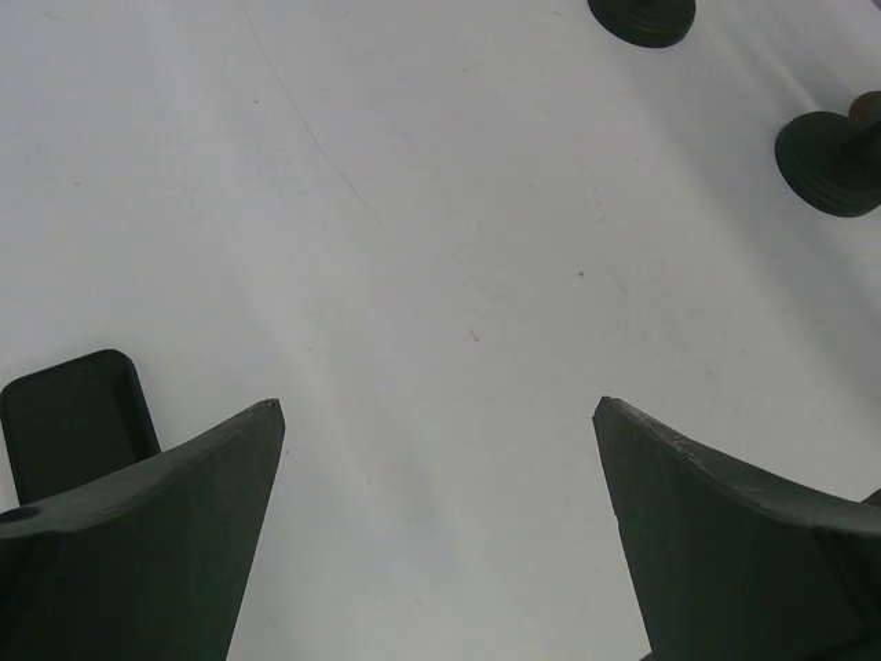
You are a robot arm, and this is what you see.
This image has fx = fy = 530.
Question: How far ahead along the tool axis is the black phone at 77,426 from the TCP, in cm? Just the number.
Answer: 8.2

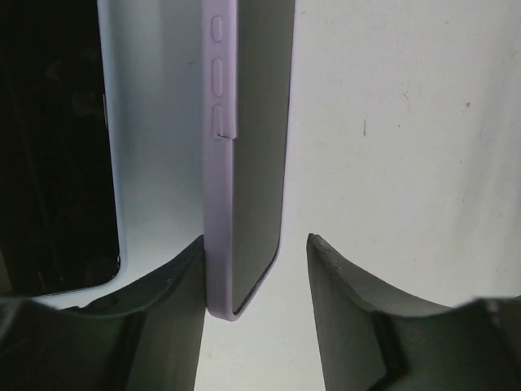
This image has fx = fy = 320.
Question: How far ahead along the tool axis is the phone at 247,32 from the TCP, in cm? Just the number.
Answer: 2.5

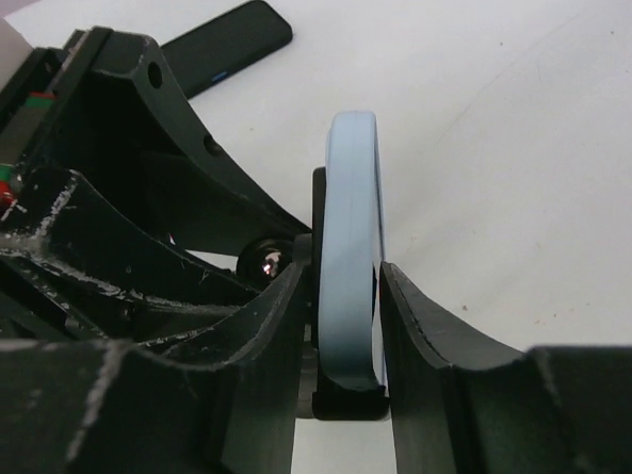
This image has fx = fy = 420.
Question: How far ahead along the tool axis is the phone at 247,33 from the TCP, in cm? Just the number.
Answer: 37.1

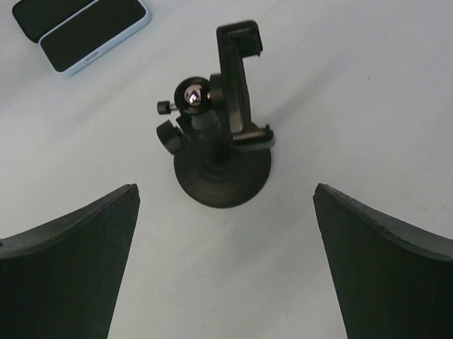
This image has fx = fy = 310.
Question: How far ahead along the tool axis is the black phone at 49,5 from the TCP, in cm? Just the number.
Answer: 35.7

